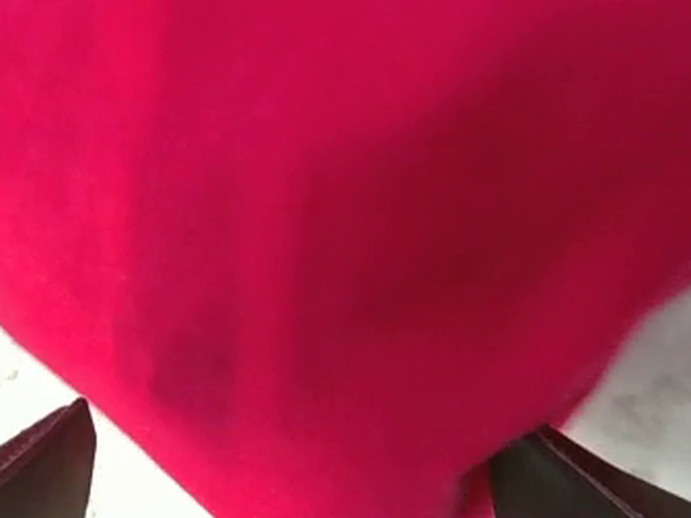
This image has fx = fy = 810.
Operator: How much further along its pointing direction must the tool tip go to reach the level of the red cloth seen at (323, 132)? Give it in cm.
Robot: Close to 3.0 cm.
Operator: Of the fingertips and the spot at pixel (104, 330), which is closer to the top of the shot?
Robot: The spot at pixel (104, 330) is closer to the top edge than the fingertips.
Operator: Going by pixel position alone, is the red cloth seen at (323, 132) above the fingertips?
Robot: Yes.
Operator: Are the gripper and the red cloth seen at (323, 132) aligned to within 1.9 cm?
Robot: no
